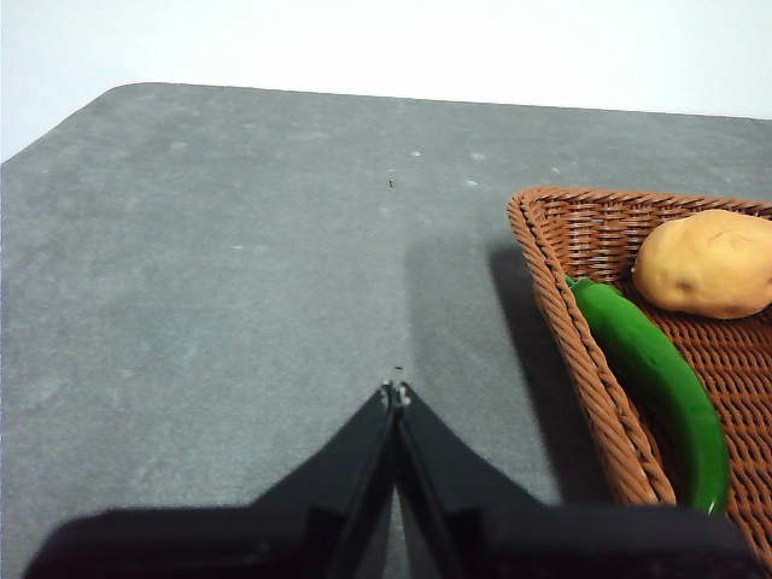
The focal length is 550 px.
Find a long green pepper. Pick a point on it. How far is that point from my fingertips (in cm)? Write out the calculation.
Where the fingertips would meet: pixel (399, 421), depth ≈ 12.3 cm
Long green pepper: pixel (658, 375), depth ≈ 25.7 cm
Forward = object depth − fingertip depth = 25.7 − 12.3 = 13.4 cm
Right of the fingertips ≈ 12.2 cm
Down from the fingertips ≈ 1.0 cm
Total distance = √(forward² + right² + down²) = √(13.4² + 12.2² + 1.0²) = 18.1 cm
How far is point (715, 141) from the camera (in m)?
0.677
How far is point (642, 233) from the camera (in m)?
0.370
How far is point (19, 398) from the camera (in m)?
0.265
